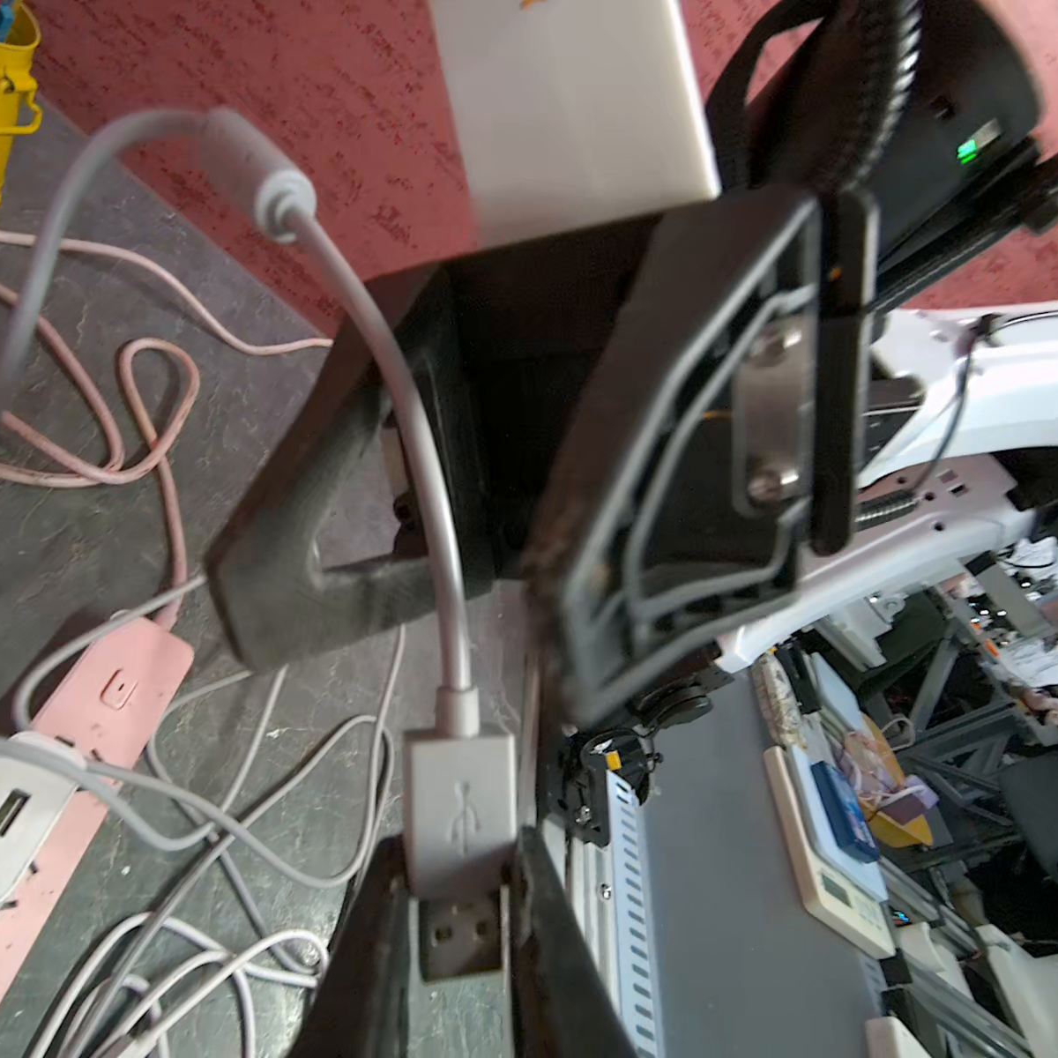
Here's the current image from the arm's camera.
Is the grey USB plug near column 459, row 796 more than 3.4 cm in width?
Nope
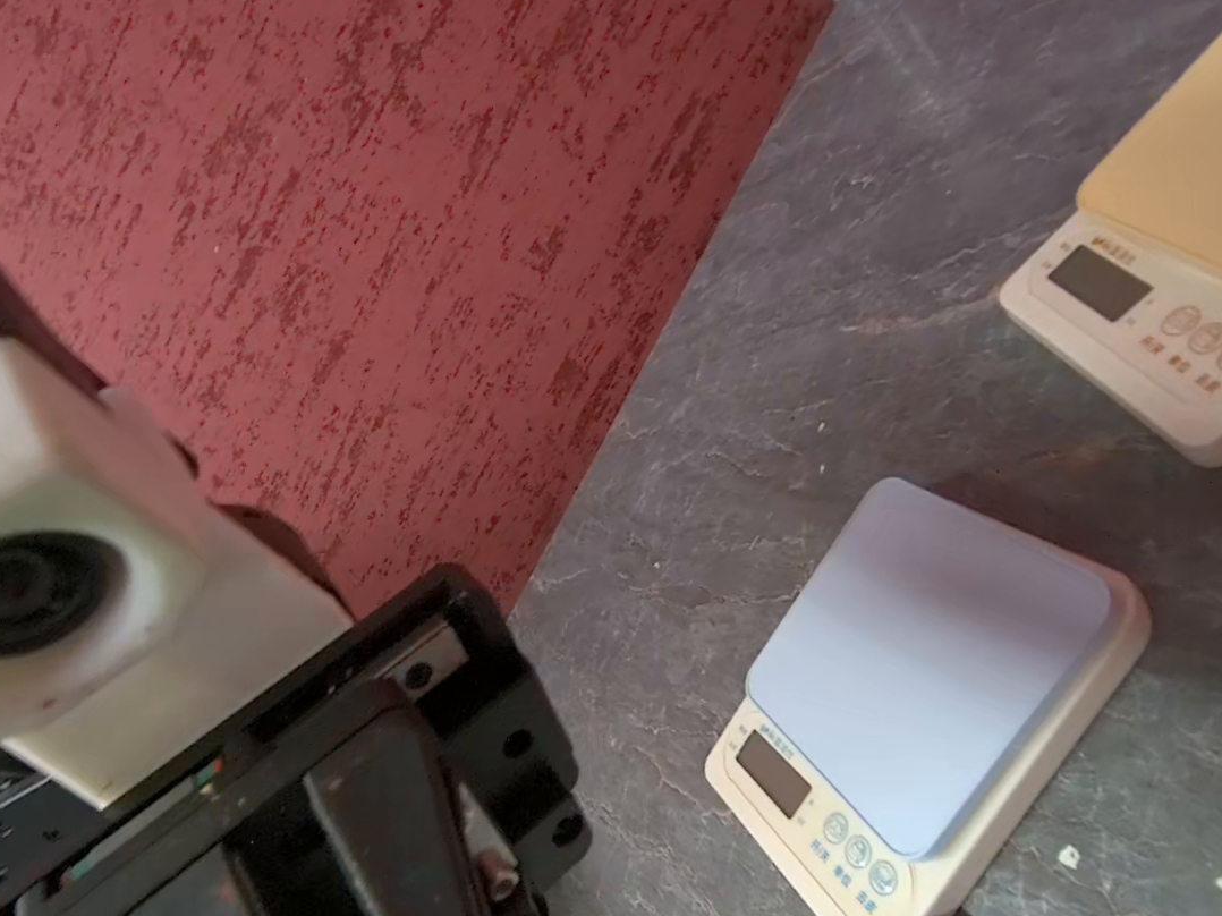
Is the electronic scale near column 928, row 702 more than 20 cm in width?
Nope
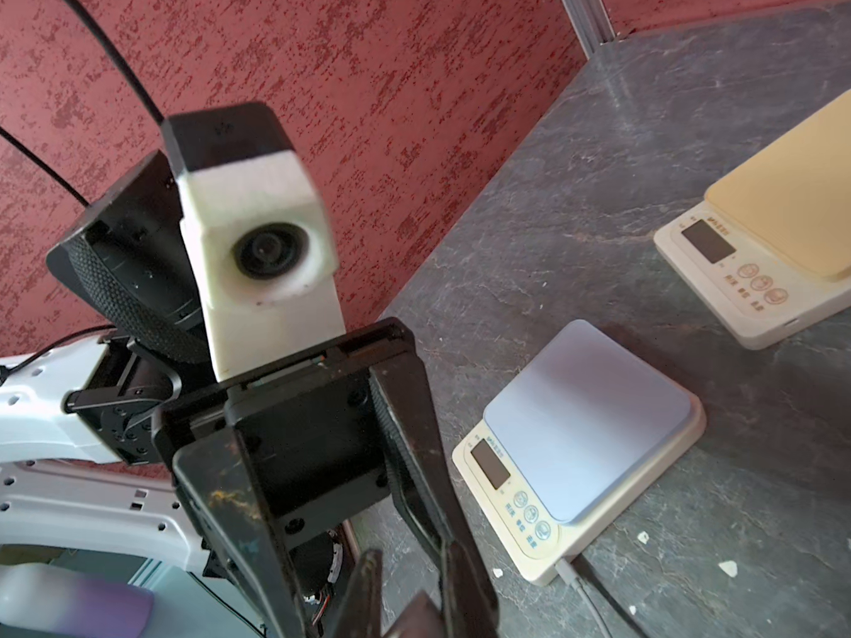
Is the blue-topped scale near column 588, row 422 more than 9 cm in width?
Yep
